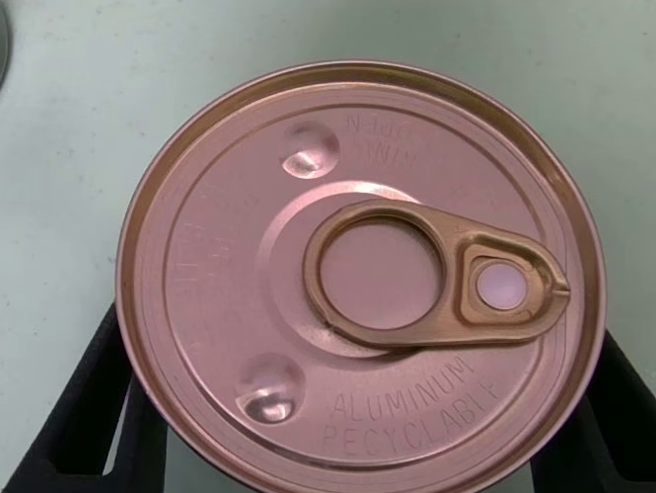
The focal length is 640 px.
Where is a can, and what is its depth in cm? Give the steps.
Location: (361, 270)
Edges: (116, 287), (604, 287)
Size in pixels = 604 - 116 = 488 px
True size: about 6.6 cm
Distance = focal length * true size / size in pixels = 640 * 6.6 / 488 = 8.7 cm
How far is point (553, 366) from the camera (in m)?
0.083
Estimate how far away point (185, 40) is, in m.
0.128
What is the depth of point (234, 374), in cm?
8.2
